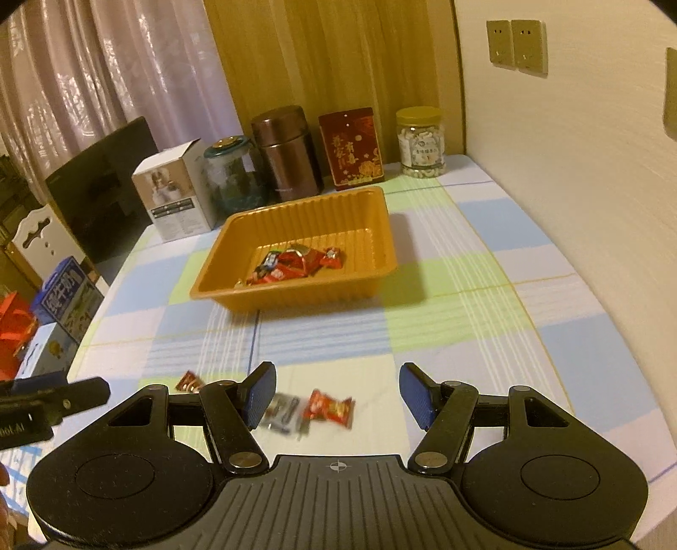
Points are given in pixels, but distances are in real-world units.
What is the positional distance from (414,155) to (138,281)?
2.030ft

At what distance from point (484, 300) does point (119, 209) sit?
96.0 centimetres

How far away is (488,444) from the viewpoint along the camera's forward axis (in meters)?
0.22

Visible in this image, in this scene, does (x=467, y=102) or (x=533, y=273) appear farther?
(x=467, y=102)

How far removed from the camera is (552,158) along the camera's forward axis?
0.36 meters

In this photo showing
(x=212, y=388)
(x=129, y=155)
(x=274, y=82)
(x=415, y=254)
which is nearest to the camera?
(x=212, y=388)

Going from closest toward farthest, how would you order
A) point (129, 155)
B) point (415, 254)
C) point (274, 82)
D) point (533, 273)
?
point (533, 273) → point (415, 254) → point (274, 82) → point (129, 155)

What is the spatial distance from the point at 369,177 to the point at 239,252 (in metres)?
0.30

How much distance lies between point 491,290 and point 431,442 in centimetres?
35.9

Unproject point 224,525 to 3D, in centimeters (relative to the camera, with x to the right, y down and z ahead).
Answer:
(-1.9, 3.7, 3.8)

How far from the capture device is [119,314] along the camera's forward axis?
0.49 meters

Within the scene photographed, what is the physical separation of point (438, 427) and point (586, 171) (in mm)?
412

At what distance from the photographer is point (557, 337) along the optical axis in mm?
303

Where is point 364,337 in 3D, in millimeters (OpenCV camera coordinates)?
(29, 53, 367)

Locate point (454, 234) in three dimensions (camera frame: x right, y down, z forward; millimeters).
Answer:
(178, -92, 469)

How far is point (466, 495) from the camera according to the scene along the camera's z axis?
46 millimetres

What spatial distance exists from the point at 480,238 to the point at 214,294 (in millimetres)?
391

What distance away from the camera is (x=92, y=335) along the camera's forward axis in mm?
463

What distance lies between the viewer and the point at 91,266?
85.4 cm

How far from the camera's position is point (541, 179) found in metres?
0.41

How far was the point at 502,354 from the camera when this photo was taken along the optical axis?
0.31 metres

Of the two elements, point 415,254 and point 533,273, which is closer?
point 533,273

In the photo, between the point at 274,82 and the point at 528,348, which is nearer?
the point at 528,348
